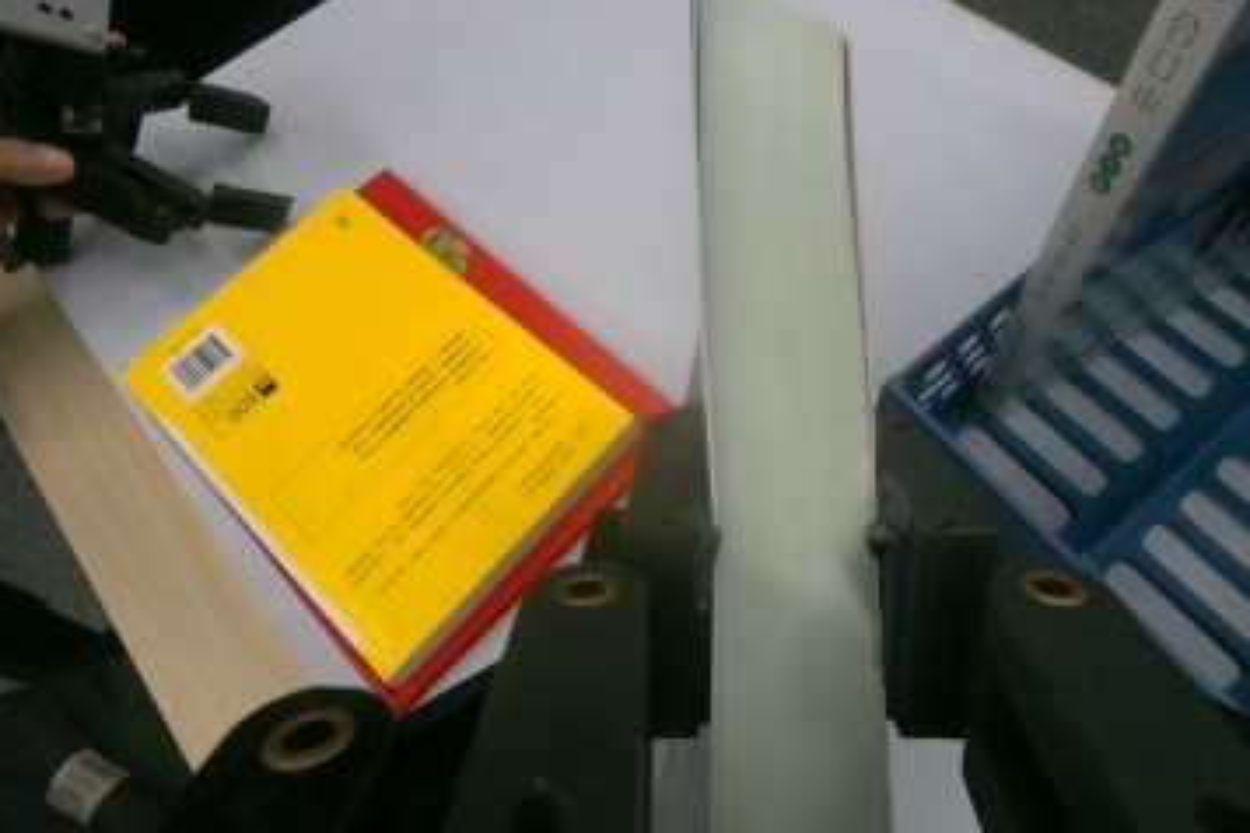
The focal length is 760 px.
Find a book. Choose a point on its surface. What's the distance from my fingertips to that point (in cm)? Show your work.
Where the fingertips would meet: pixel (763, 458), depth: about 11.2 cm
Book: pixel (397, 432), depth: about 34.1 cm
Ahead = object depth - fingertip depth = 34.1 - 11.2 = 22.9 cm
Right of the fingertips: about -14.6 cm
Down from the fingertips: about 0.2 cm
Straight-line distance = sqrt(ahead^2 + right^2 + down^2) = sqrt(22.9^2 + (-14.6)^2 + 0.2^2) = 27.2 cm
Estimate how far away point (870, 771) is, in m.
0.074
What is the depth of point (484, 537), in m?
0.316
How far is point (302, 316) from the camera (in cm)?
37.3
